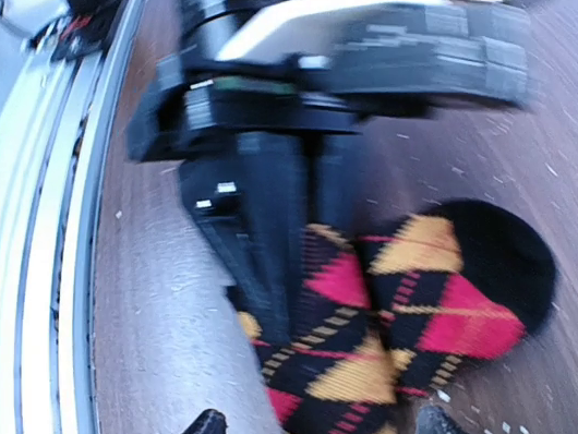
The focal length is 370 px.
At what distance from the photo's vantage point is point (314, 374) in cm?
11.7

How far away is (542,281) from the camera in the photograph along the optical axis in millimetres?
127

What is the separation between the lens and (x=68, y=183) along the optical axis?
22.5cm

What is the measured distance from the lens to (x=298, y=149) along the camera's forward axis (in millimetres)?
124

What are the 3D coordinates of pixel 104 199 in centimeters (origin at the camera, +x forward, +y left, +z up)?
(21.4, 11.7, 1.2)

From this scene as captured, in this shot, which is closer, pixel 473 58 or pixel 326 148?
pixel 473 58

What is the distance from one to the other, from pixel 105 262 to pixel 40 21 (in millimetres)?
429

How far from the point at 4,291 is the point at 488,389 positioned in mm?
277

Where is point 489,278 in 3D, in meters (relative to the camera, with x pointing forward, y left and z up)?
(0.137, -0.083, -0.025)

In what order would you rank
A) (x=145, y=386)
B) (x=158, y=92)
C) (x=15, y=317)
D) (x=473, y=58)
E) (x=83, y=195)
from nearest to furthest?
1. (x=473, y=58)
2. (x=158, y=92)
3. (x=145, y=386)
4. (x=15, y=317)
5. (x=83, y=195)

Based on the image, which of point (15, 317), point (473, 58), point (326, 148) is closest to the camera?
point (473, 58)

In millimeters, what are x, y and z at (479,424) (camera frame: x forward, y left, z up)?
(131, -83, -92)

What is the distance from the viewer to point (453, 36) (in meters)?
0.07

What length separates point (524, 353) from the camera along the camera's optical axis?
144 millimetres

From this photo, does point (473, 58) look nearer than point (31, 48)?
Yes

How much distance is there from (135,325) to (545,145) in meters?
0.27

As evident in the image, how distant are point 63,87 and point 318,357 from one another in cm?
32.1

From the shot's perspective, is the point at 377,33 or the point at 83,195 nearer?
the point at 377,33

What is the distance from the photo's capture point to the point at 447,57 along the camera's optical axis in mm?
68

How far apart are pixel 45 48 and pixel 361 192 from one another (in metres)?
0.40

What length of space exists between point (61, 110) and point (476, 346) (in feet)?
1.10

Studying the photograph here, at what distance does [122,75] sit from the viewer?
28.1cm

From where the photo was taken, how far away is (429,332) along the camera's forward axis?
134 millimetres
